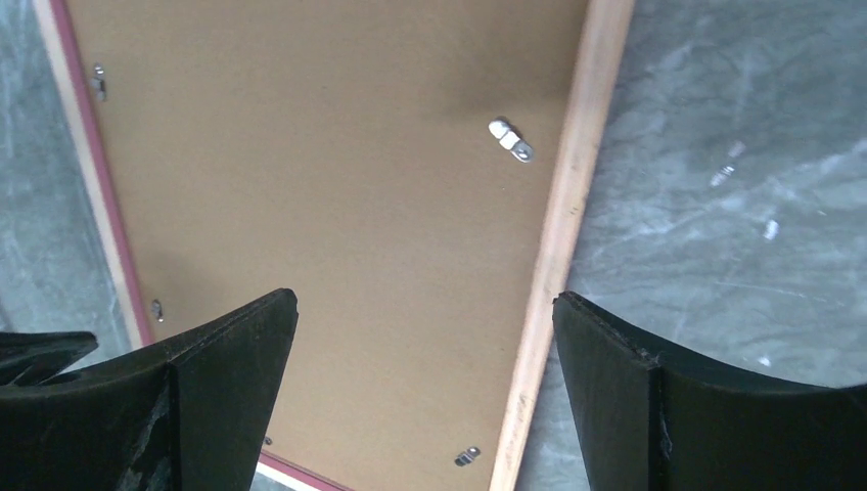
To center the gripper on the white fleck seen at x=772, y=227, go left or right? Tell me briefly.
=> Right, judging by the image.
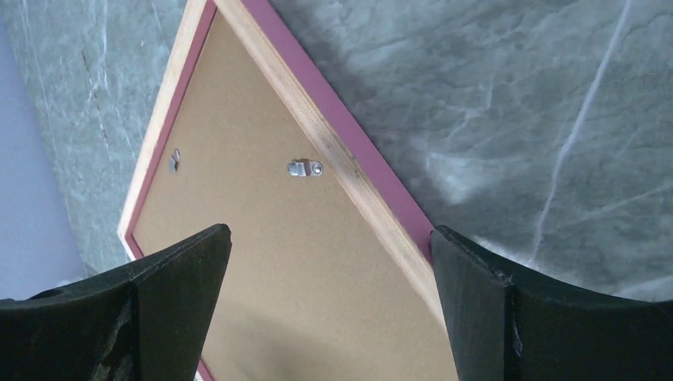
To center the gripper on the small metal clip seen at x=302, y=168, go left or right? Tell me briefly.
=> Left, judging by the image.
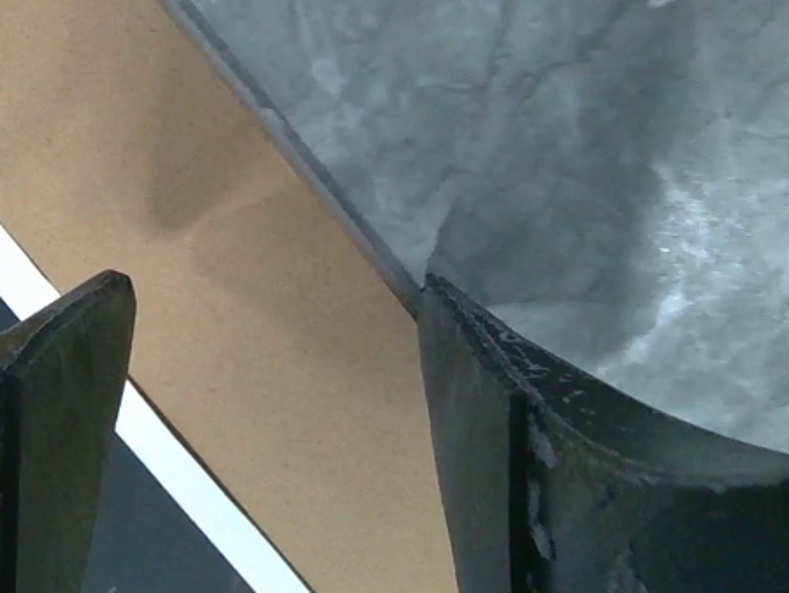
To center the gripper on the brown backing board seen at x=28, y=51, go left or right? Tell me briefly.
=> Left, judging by the image.
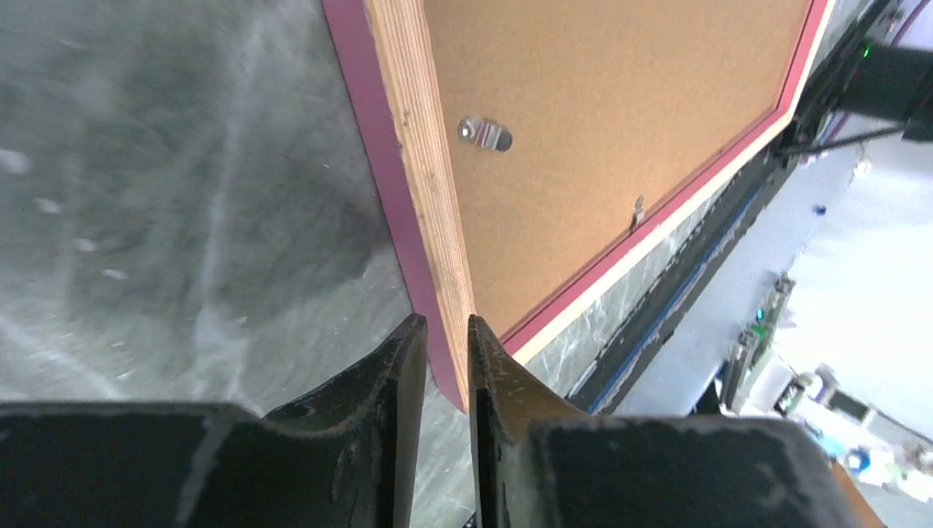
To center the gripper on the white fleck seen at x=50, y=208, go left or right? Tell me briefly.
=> Left, judging by the image.
